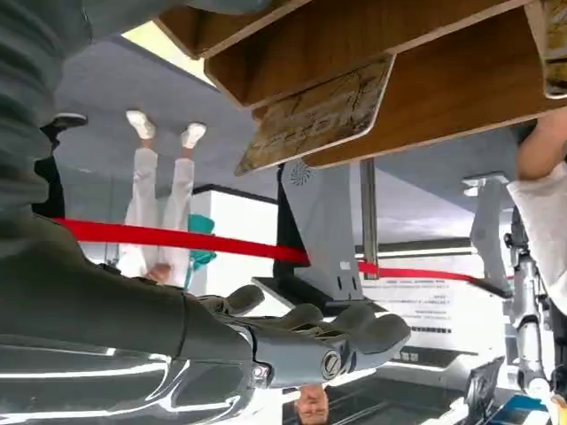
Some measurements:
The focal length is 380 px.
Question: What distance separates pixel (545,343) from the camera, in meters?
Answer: 1.57 m

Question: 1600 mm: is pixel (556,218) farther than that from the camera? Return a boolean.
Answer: False

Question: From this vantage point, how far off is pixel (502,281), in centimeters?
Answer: 296 cm

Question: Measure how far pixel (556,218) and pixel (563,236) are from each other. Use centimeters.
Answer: 4 cm

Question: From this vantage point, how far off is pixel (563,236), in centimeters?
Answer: 70 cm

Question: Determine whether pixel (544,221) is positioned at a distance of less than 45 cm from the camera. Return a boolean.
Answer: False

